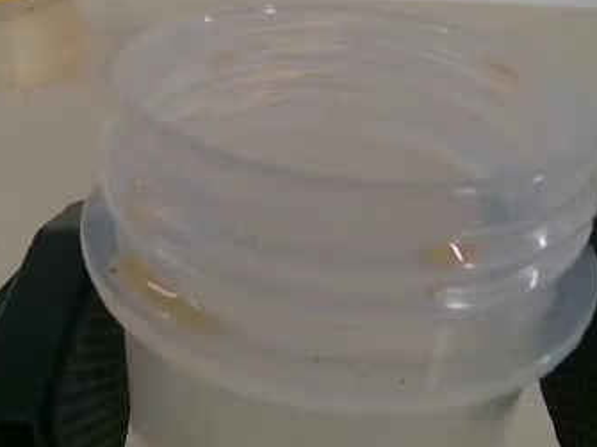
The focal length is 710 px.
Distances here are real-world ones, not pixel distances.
Measured point to point, the spot at <533, 268> and the spot at <551, 276> are 0.2 cm apart.
The distance between the lens and the spot at <123, 280> is 6.9 cm.
Measured point to point, the spot at <524, 358> and the spot at <79, 351> are 4.3 cm apart.
The spot at <551, 276> is at a depth of 7.2 cm.
Along the camera's viewing axis, the spot at <50, 266> is 7.1 cm out.
The camera is separated from the spot at <533, 268> by 7.1 cm.
The spot at <125, 421> has a depth from the camera of 7.6 cm.
The scene depth at the spot at <524, 358> is 7.2 cm.
